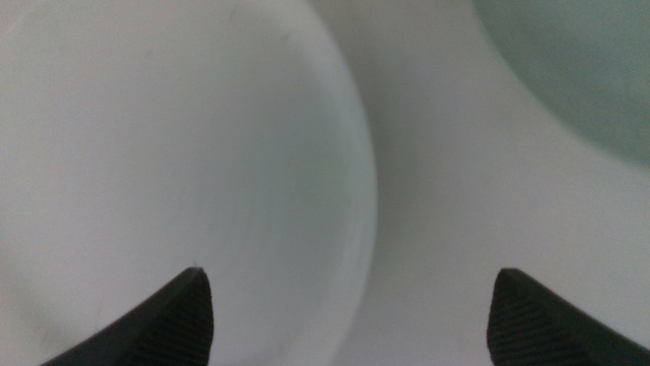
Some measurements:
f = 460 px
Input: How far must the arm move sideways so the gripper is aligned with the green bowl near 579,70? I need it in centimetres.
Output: 8.2 centimetres to the right
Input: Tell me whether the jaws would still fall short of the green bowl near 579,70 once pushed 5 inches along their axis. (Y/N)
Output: N
